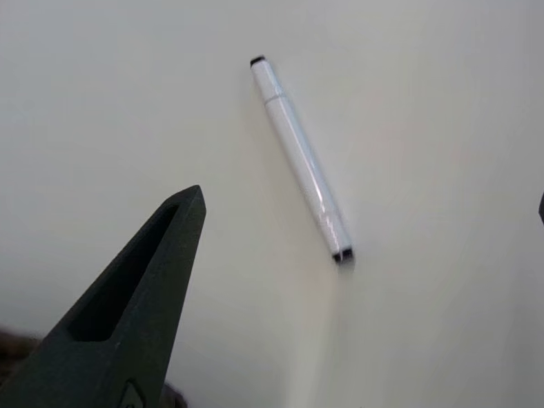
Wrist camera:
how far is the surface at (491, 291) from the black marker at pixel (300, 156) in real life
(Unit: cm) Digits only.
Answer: 14.0
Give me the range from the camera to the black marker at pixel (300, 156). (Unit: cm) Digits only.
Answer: 28.3
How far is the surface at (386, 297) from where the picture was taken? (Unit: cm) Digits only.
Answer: 25.1
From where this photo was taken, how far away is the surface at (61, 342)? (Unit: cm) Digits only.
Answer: 7.8
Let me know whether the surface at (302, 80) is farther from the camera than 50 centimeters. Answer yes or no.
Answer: no
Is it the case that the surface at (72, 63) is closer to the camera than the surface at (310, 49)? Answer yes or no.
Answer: no
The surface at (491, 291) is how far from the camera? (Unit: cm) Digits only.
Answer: 23.3
